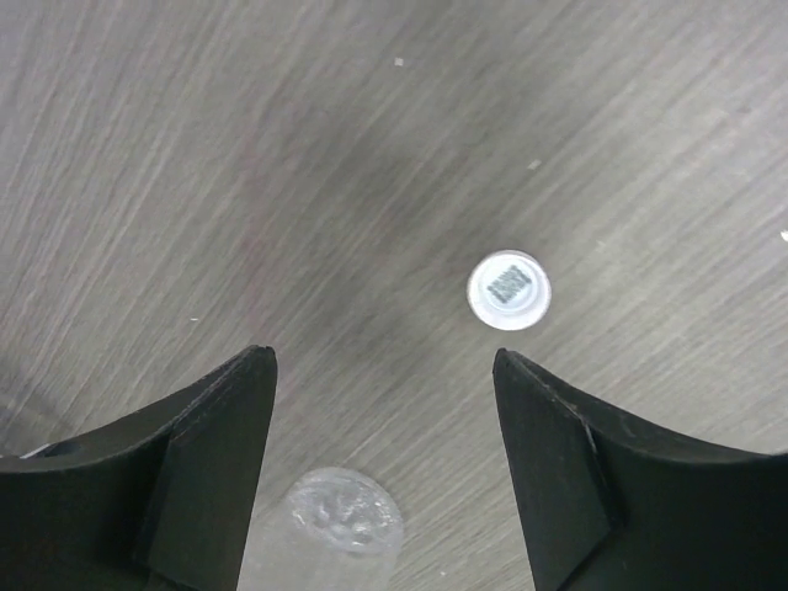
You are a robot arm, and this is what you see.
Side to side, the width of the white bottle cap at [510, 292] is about 3.3 centimeters.
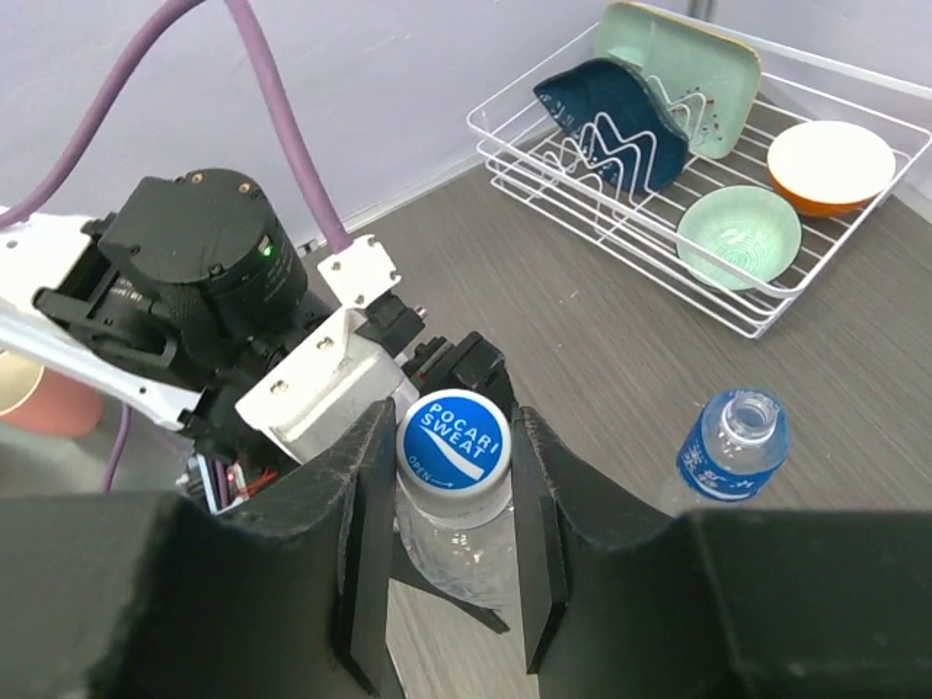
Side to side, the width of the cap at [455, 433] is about 2.0 centimeters.
